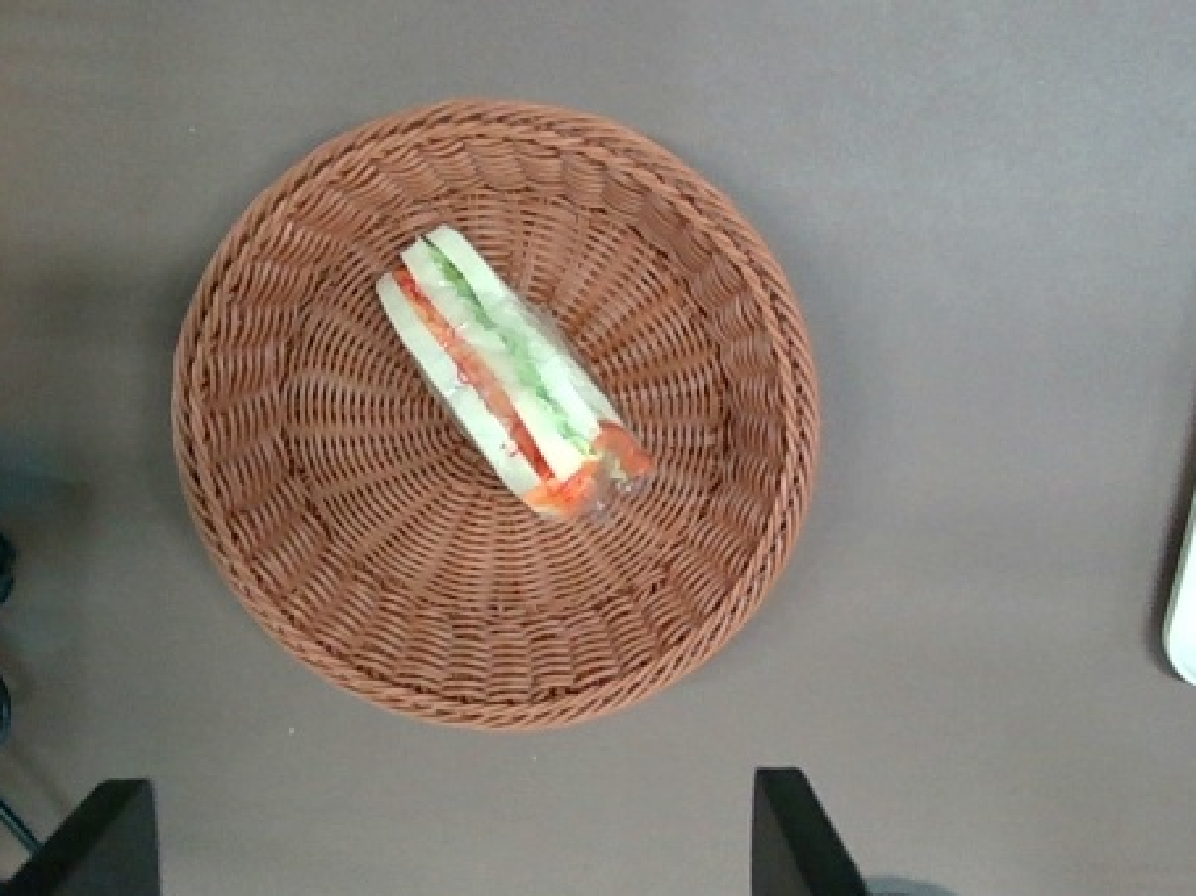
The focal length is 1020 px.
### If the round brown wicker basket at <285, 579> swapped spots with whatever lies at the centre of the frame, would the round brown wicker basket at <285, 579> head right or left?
right

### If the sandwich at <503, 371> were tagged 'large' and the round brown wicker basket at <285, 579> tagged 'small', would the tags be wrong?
yes

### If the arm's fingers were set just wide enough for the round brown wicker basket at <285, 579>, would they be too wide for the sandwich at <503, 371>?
yes

